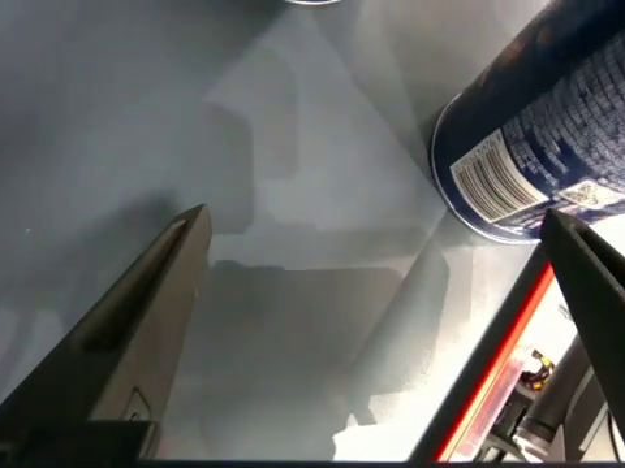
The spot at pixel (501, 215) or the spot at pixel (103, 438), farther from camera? the spot at pixel (501, 215)
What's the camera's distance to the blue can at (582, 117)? 9.8 centimeters
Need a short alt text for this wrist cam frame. Open gripper jaws over a grey surface, with a dark blue can at the upper right.
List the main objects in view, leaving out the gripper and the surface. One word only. Can
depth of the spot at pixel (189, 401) 13.8 centimeters
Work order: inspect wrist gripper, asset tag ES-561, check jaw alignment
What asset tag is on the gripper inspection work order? The asset tag is ES-561.
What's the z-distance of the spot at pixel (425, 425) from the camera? 14.2 centimeters
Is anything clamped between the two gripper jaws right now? No, the gap is empty.
